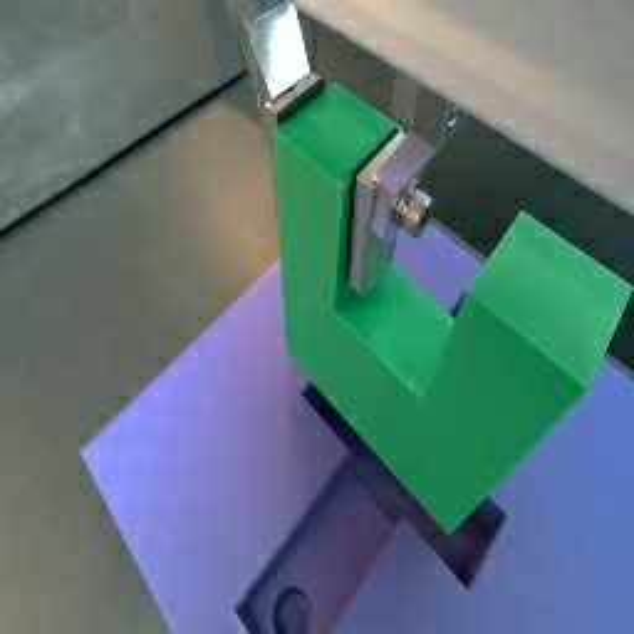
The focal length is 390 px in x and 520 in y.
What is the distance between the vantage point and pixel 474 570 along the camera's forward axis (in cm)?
17.6

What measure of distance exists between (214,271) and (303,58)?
0.207 meters

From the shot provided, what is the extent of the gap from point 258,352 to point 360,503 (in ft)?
0.271

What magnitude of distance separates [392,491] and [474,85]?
0.571 ft

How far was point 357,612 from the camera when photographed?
0.162 m

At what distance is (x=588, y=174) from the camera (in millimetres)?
63

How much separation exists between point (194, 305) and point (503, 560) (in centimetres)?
23.9

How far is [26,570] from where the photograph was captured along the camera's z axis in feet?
0.721

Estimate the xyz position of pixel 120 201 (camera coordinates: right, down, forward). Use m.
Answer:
(-0.177, -0.080, 0.358)

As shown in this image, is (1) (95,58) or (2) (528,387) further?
(1) (95,58)

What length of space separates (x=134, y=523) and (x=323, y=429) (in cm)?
9.6

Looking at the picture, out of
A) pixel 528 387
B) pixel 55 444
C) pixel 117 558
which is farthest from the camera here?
pixel 55 444

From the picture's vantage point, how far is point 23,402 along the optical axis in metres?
0.267

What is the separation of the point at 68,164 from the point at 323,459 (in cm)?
33.2

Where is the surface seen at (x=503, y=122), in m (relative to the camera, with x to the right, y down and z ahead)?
(0.035, -0.026, 0.068)

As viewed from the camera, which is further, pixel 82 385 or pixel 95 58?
pixel 95 58

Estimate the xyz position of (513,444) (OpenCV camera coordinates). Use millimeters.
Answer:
(58, 27, 109)

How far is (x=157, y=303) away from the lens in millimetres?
305

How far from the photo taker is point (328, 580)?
18.6 centimetres

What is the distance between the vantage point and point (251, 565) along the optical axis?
17.1 centimetres

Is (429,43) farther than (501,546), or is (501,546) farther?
(501,546)

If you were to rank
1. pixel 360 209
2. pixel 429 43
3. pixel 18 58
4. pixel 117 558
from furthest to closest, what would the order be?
pixel 18 58 → pixel 117 558 → pixel 360 209 → pixel 429 43

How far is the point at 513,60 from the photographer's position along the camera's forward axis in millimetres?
63
